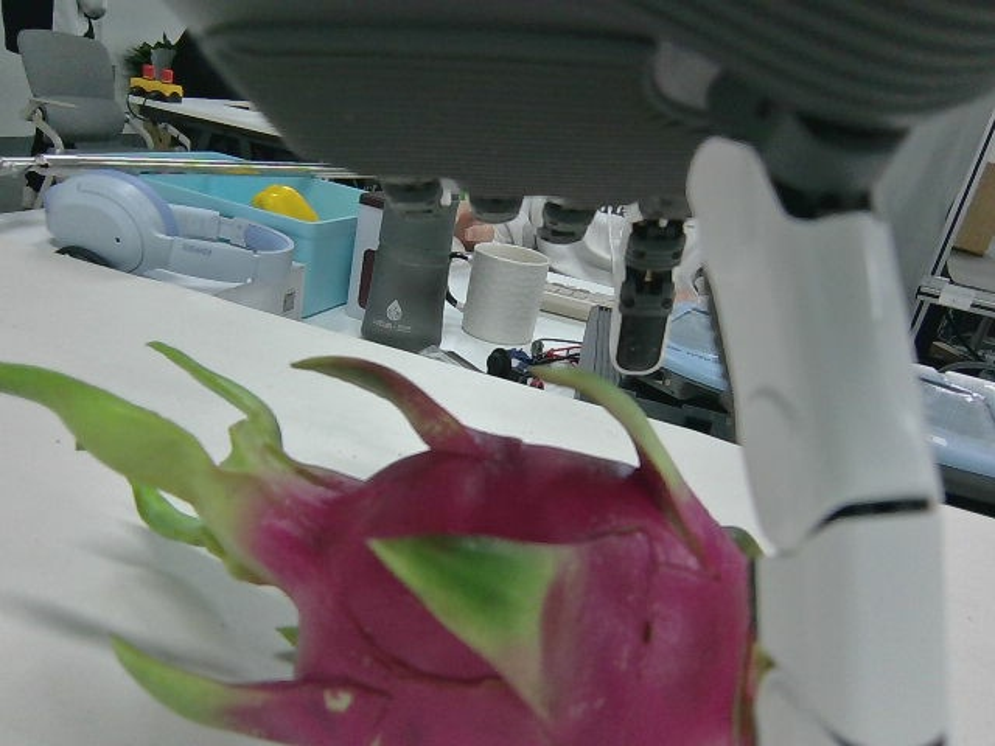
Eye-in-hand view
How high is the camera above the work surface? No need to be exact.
roughly 18 cm
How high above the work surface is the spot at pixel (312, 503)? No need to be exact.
roughly 7 cm
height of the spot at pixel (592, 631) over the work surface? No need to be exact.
roughly 8 cm
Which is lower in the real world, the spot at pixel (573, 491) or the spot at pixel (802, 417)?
the spot at pixel (573, 491)
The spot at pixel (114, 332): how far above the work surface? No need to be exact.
roughly 0 cm
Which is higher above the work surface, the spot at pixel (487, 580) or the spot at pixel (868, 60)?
the spot at pixel (868, 60)
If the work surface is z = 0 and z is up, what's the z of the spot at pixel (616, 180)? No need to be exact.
roughly 17 cm
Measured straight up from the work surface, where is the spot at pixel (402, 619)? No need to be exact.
roughly 7 cm
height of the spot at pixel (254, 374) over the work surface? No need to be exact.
roughly 0 cm
